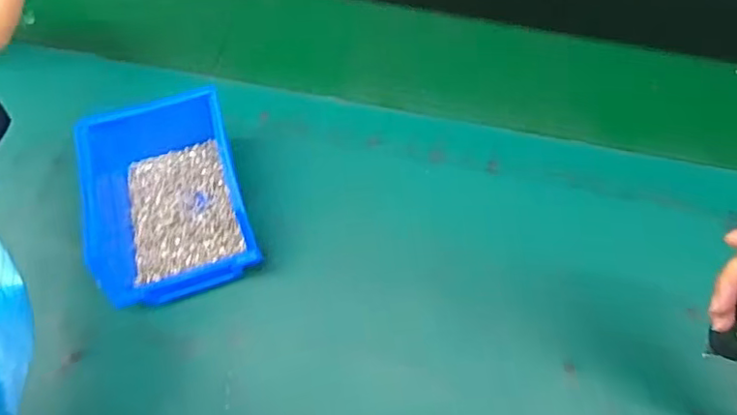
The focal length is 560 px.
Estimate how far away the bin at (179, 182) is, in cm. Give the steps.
Edge pixels: (125, 108), (179, 299)
True size ≈ 16.0 cm
Size in the image = sqrt((179 - 125)^2 + (299 - 108)^2) = 198 px
Distance = focal length * true size / size in the image = 560 * 16.0 / 198 = 45.3 cm
